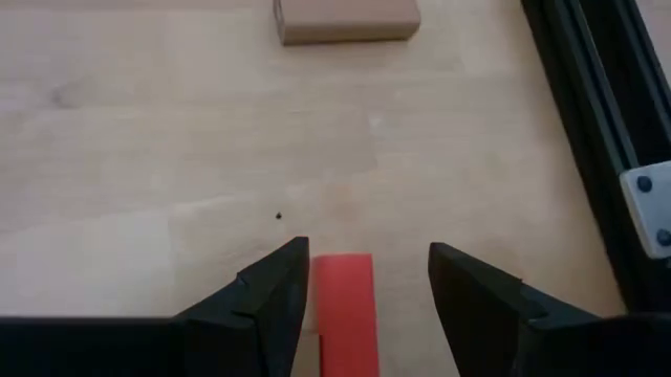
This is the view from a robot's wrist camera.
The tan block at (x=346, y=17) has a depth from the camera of 7.1 in.
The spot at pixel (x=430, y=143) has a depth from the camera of 7.4 in.
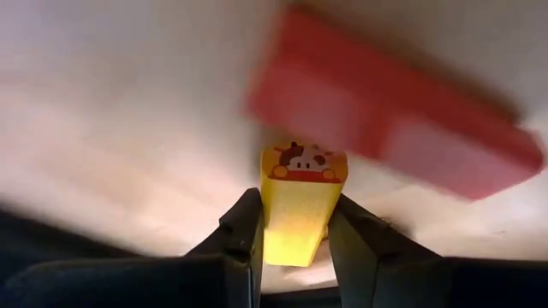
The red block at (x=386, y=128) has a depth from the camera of 2.7 in.
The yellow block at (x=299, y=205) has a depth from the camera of 3.4 in.
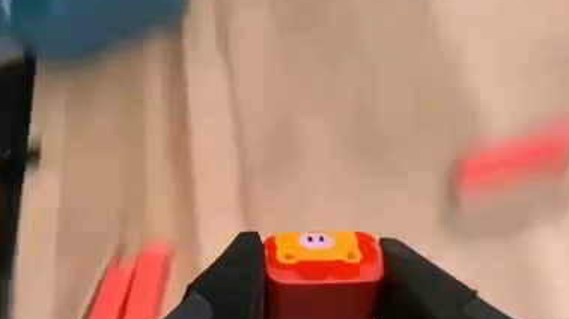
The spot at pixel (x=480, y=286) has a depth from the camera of 12.6 in.
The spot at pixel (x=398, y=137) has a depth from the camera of 15.1 in.
